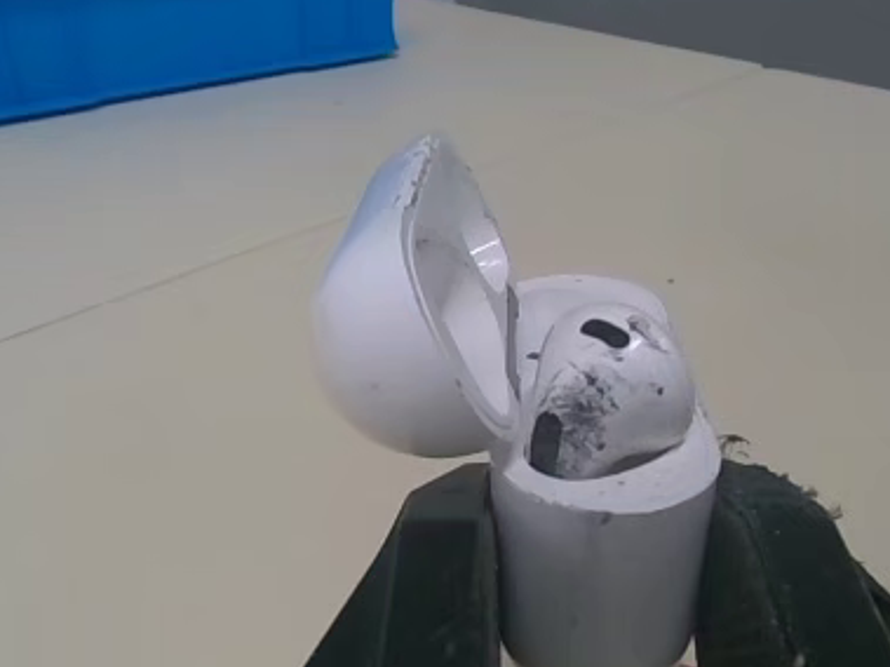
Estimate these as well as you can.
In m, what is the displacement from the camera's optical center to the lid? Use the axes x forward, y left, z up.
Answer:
(0.087, 0.005, 0.010)
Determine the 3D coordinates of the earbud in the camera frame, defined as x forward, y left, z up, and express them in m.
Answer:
(0.076, -0.007, 0.001)
